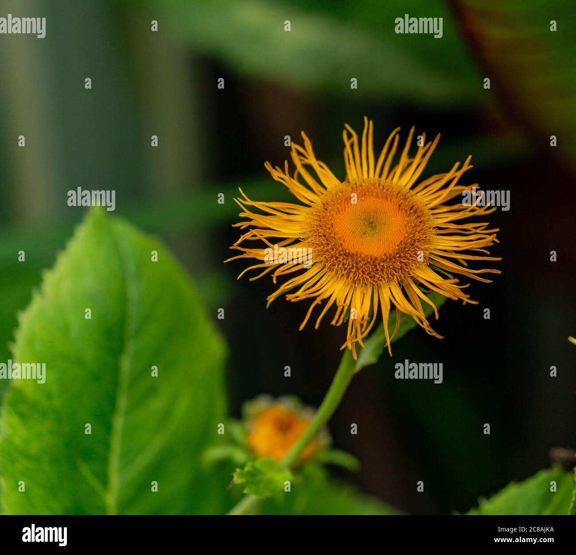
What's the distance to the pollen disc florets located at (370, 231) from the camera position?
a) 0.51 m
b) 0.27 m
b)
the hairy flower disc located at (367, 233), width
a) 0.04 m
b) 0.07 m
b)
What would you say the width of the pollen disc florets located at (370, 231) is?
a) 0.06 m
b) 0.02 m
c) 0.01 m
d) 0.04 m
d)
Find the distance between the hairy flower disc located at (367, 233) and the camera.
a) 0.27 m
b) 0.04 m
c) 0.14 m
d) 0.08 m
a)
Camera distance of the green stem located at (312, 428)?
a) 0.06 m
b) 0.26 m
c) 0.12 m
b)
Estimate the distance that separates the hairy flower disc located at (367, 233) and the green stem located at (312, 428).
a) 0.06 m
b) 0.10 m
a)
